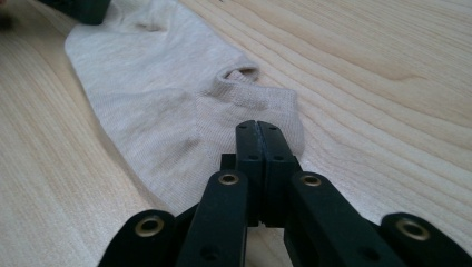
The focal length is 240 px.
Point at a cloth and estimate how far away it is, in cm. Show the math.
Pixel: (167, 79)
Edges: (115, 143), (241, 52)
Size in pixels = √((241 − 115)² + (143 − 52)²) = 155 px
Physical size ≈ 8.1 cm
Distance from the camera = focal length × physical size ÷ size in pixels = 240 × 8.1 ÷ 155 = 12.5 cm
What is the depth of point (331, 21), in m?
0.16
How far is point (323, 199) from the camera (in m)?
0.06
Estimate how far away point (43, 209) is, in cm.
10.6
